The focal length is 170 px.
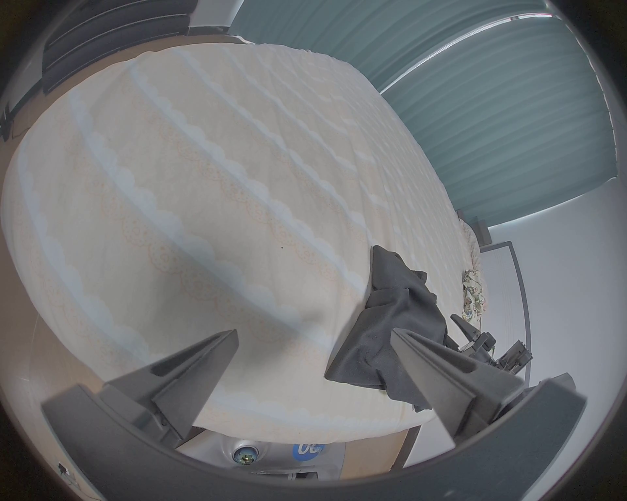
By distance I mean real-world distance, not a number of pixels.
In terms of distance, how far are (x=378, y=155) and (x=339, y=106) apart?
0.144m

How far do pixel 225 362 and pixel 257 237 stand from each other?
0.094 metres

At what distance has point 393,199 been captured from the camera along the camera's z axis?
0.327 m

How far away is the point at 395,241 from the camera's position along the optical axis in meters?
0.277

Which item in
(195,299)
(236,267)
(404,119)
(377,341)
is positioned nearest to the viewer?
(195,299)

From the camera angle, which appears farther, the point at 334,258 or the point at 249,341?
the point at 334,258

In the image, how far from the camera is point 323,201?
19.3 centimetres

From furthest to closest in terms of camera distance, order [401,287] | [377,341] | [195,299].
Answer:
[401,287] > [377,341] > [195,299]

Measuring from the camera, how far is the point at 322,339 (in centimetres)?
14.7

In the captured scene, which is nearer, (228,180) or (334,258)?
(228,180)

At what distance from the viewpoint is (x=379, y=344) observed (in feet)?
0.505

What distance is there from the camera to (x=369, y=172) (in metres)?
0.284

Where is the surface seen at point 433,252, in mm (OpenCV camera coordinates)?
(341, 6, 421)

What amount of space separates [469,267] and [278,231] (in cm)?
138.7

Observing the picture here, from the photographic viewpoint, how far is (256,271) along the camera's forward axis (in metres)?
0.128

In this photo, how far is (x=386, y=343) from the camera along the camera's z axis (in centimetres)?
15.8

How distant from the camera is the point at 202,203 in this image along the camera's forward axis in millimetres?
114

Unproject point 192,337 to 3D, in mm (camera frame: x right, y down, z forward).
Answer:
(-79, 57, 89)

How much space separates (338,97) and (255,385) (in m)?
0.537

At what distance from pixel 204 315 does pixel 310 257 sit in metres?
0.103

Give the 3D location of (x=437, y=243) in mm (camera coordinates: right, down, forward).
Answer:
(401, -22, 473)

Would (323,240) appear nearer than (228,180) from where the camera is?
No

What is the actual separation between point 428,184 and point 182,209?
0.895 metres
